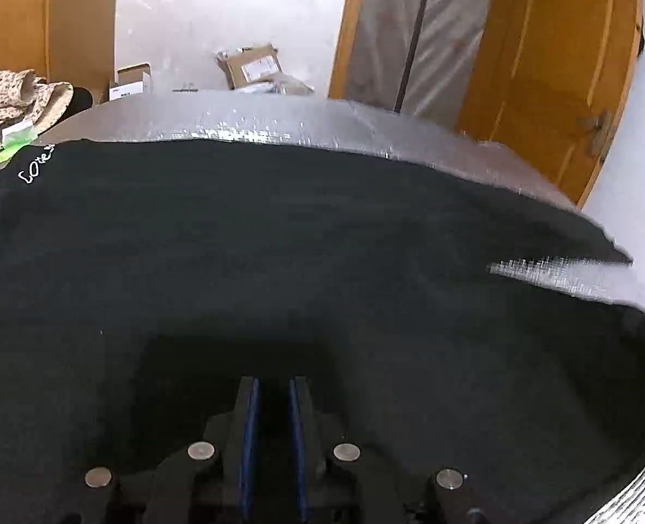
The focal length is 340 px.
**Question:** How distant is the black garment at (225, 271) from point (522, 136)?
1: 151.5 centimetres 2: 101.7 centimetres
**Answer:** 1

**Question:** Between point (331, 131) and point (164, 272), how far is it?
1: 31.8 centimetres 2: 44.7 centimetres 3: 16.1 centimetres 4: 22.6 centimetres
**Answer:** 1

**Question:** If you measured straight from point (196, 239) to point (485, 400) with a ruler, what would you get?
1: 36.7 centimetres 2: 17.0 centimetres
**Answer:** 2

**Question:** Which is nearer to the camera, would you say: point (204, 169) or the black garment at (225, 271)?
1: the black garment at (225, 271) 2: point (204, 169)
**Answer:** 1

**Question:** Can you see whether point (196, 239) or point (349, 77) is farther from the camera?
1: point (349, 77) 2: point (196, 239)
**Answer:** 1

**Question:** Is point (522, 136) in front of point (331, 131), as seen from the camera?
1: No 2: Yes
**Answer:** 1

**Question:** Say the depth of point (485, 400).
1: 13.6 centimetres 2: 8.9 centimetres
**Answer:** 1

**Question:** What's the depth to point (164, 272)?
1: 7.3 centimetres 2: 15.1 centimetres
**Answer:** 2

